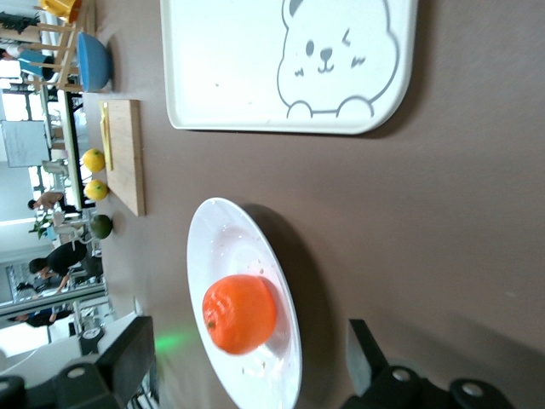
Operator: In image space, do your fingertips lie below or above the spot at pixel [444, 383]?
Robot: above
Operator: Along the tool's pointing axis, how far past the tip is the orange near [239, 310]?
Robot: 12.8 centimeters
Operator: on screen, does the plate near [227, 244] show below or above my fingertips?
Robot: above
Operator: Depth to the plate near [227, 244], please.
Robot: 37.9 centimeters
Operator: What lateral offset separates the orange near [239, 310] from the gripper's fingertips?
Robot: 1.9 centimeters to the left
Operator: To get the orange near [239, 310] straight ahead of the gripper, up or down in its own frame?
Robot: down
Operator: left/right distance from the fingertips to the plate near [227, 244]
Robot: 4.1 centimeters to the left
